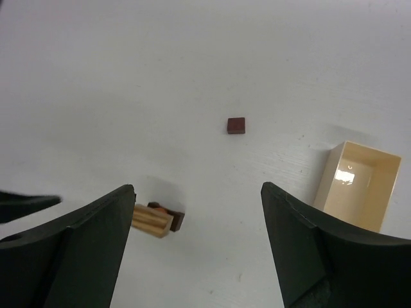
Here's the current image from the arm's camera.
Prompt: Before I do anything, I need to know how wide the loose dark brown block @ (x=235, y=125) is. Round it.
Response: Just about 0.03 meters.

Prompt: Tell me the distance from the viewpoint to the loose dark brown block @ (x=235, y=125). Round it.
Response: Approximately 0.43 meters.

